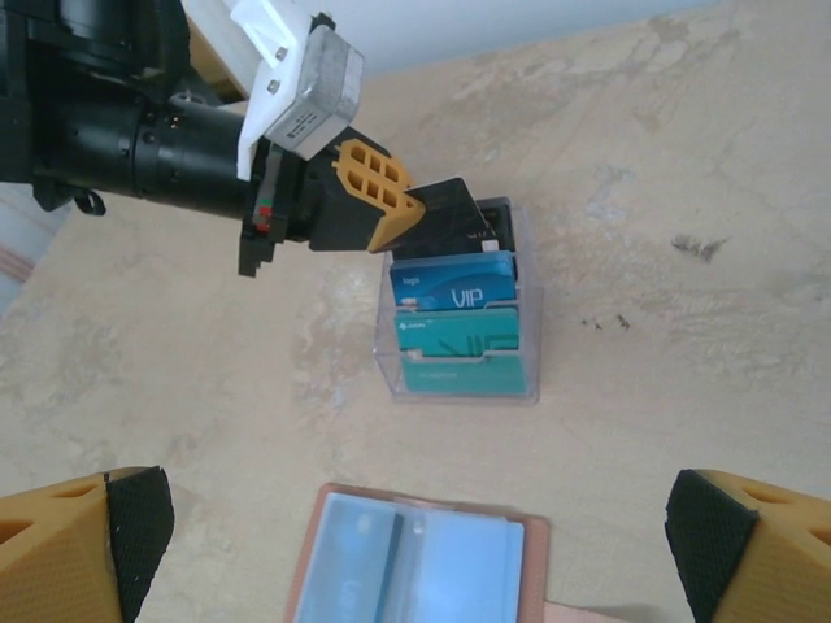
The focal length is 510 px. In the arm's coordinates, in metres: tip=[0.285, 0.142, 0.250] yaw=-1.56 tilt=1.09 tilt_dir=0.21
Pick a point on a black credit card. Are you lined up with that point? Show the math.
Black credit card: pixel (455, 208)
Spot straight below the gripper: (575, 594)
Offset right in the image ≈ -0.027 m
Offset up in the image ≈ 0.203 m
Image right, in the arm's axes = (cos(yaw), sin(yaw)) = (cos(-1.56), sin(-1.56)) = (0.011, -1.000)
Image up, in the arm's axes = (-sin(yaw), cos(yaw)) = (1.000, 0.011)
Move = offset right · image right + offset up · image up = -0.027 · (0.011, -1.000) + 0.203 · (1.000, 0.011) = (0.203, 0.029) m
New position = tip + move = (0.285, 0.142) + (0.203, 0.029) = (0.488, 0.171) m
Distance to move = √(0.203² + 0.029²) = 0.205 m
Lined up (within 0.02 m)? 0.205 ≥ 0.02, so no
